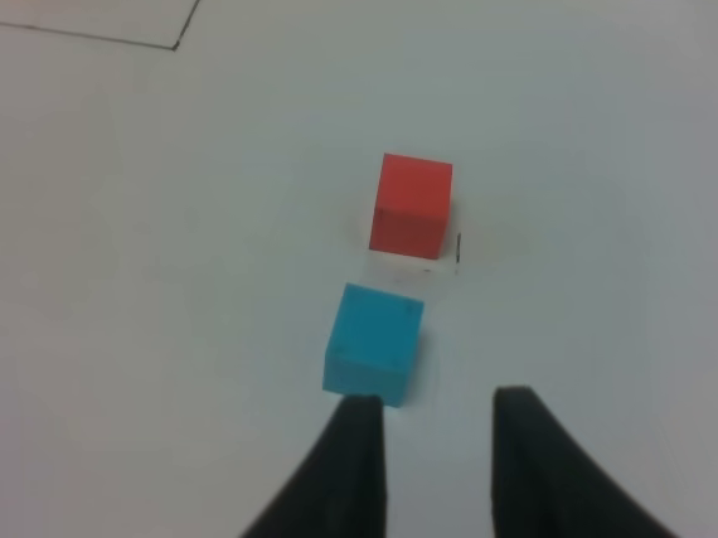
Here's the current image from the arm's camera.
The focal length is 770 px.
The camera is separated from the red block seen at (412, 206) by 40.6 cm.
The camera is separated from the blue block seen at (373, 343) by 35.8 cm.
The lateral correction needed for the blue block seen at (373, 343) is to the left.
